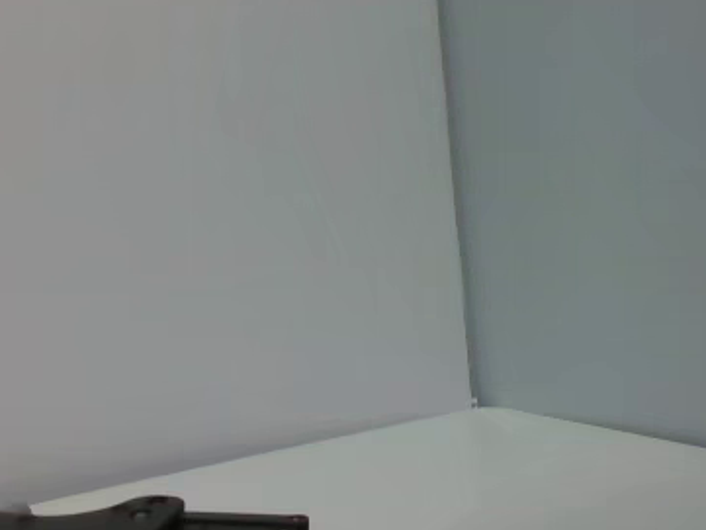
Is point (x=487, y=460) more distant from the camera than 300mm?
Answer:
yep
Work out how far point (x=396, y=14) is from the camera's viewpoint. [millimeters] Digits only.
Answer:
933
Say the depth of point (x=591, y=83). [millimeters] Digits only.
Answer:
811
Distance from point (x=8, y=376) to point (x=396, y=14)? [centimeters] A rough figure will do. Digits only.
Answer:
40
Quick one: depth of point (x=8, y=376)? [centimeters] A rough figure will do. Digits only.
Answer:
82
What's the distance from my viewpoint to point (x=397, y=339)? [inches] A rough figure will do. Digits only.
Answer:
37
